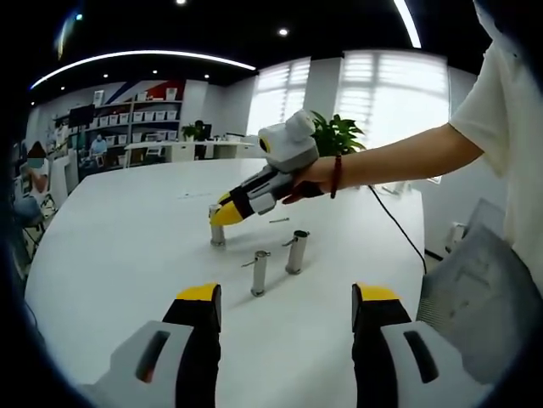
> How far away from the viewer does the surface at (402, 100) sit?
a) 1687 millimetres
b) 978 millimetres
a) 1687 millimetres
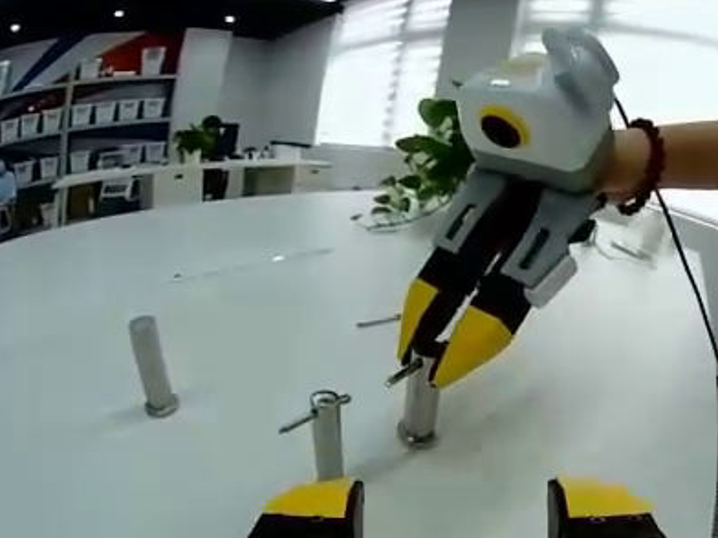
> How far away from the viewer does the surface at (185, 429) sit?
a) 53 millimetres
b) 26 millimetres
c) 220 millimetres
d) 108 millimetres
c) 220 millimetres
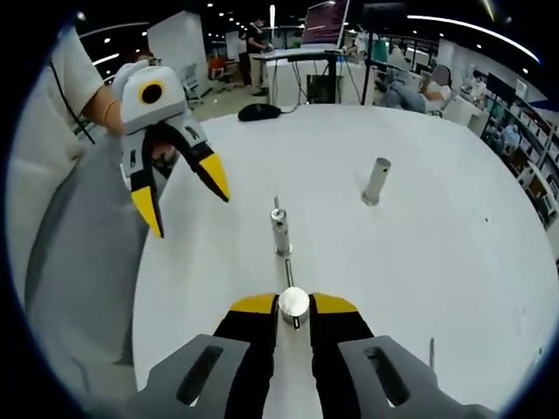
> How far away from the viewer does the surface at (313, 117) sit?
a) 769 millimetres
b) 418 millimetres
b) 418 millimetres
